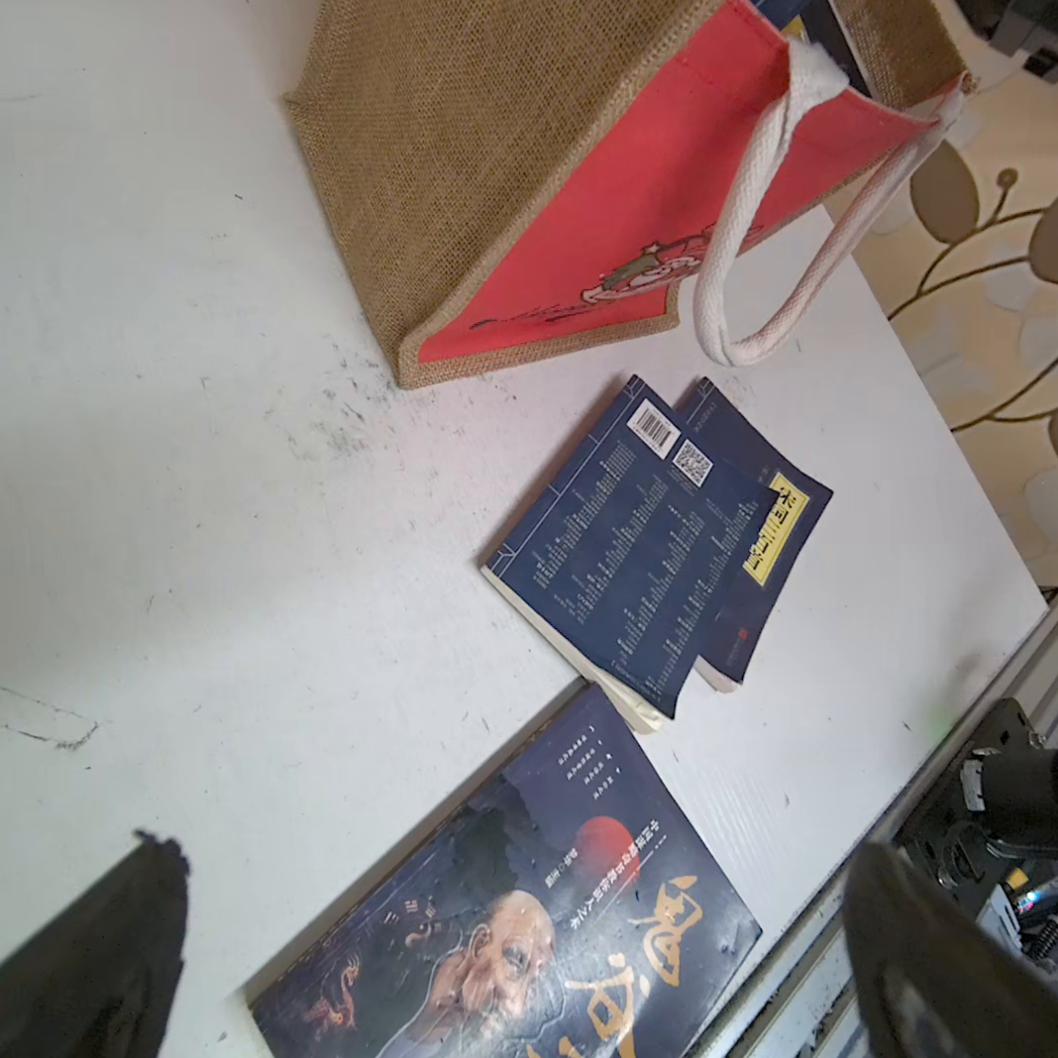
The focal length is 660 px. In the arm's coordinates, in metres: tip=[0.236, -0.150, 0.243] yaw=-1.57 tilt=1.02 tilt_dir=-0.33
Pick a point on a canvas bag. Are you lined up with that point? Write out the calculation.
Canvas bag: at (495, 115)
Spot straight below the gripper: (262, 866)
Gap right in the image ≈ 0.028 m
Gap up in the image ≈ 0.272 m
Image right, in the arm's axes = (cos(yaw), sin(yaw)) = (cos(-1.57), sin(-1.57)) = (0.001, -1.000)
Image up, in the arm's axes = (-sin(yaw), cos(yaw)) = (1.000, 0.001)
Move = gap right × image right + gap up × image up = 0.028 × (0.001, -1.000) + 0.272 × (1.000, 0.001) = (0.272, -0.028) m
New position = tip + move = (0.236, -0.150) + (0.272, -0.028) = (0.508, -0.178) m
Distance to move = √(0.272² + (-0.028)²) = 0.273 m
Lined up (within 0.02 m)? 0.273 ≥ 0.02, so no
